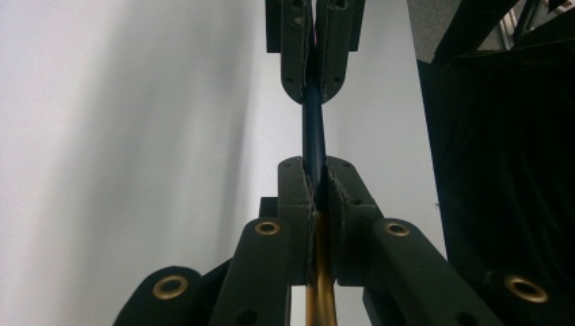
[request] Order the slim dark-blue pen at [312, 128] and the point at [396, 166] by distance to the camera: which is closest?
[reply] The slim dark-blue pen at [312, 128].
